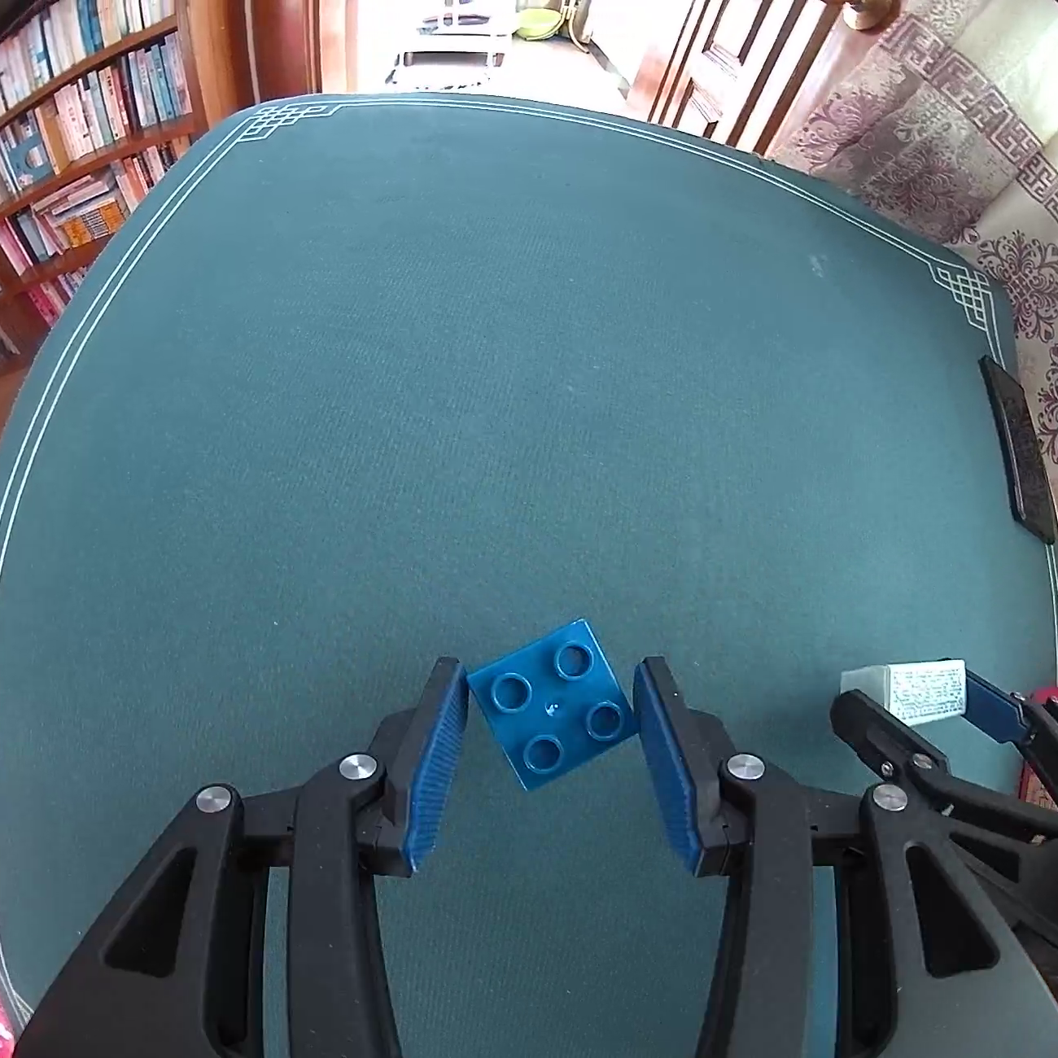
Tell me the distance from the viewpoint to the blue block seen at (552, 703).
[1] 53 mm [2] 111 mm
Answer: [2]
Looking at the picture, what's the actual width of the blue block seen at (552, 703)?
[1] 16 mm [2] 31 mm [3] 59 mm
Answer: [2]
